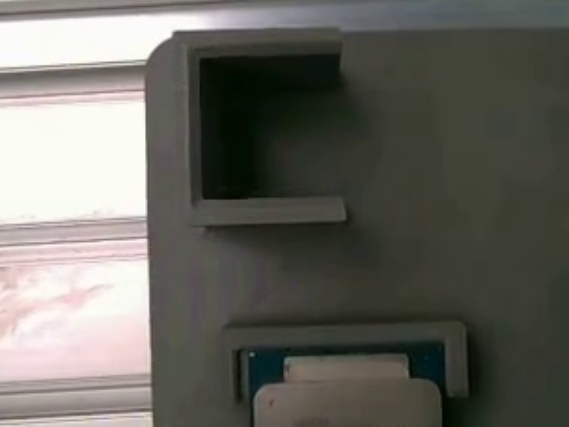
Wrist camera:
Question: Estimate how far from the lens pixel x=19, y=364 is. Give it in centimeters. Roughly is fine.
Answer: 19 cm

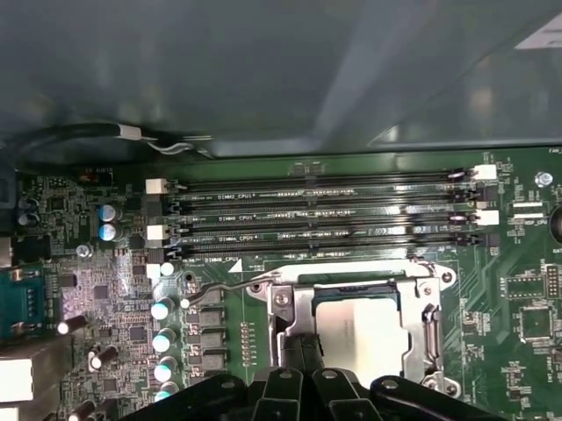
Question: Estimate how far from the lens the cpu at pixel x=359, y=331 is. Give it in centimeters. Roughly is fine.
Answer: 16 cm

